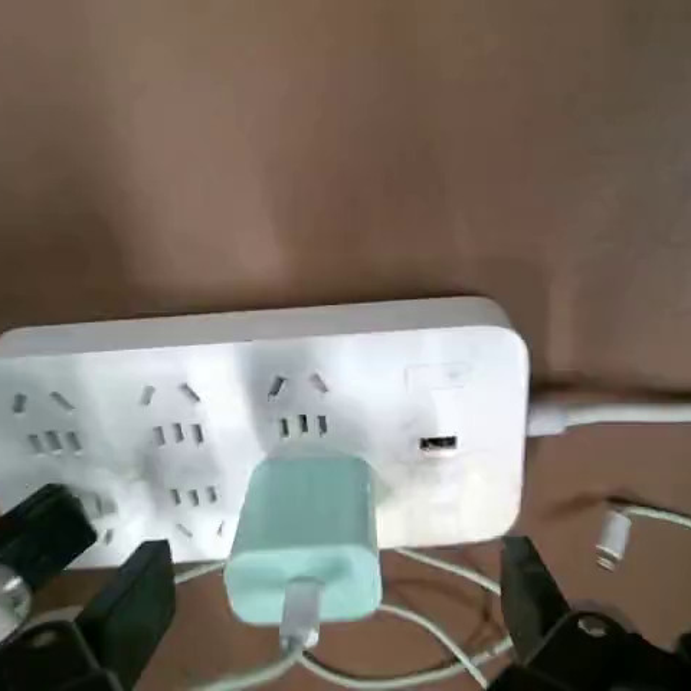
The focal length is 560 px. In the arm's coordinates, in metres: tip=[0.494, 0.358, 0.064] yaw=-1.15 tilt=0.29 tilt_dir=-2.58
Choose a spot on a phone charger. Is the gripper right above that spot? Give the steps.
Phone charger: at (303, 534)
Where the gripper would land: (342, 543)
Error right in the image ≈ -0.010 m
Error up in the image ≈ 0.004 m
Image right, in the arm's axes = (cos(yaw), sin(yaw)) = (cos(-1.15), sin(-1.15)) = (0.408, -0.913)
Image up, in the arm's axes = (-sin(yaw), cos(yaw)) = (0.913, 0.408)
Move = error right × image right + error up × image up = -0.010 × (0.408, -0.913) + 0.004 × (0.913, 0.408) = (0.000, 0.011) m
New position = tip + move = (0.494, 0.358) + (0.000, 0.011) = (0.494, 0.369) m
Distance to move = √(0.000² + 0.011²) = 0.011 m
Lined up (within 0.02 m)? 0.011 < 0.02, so yes
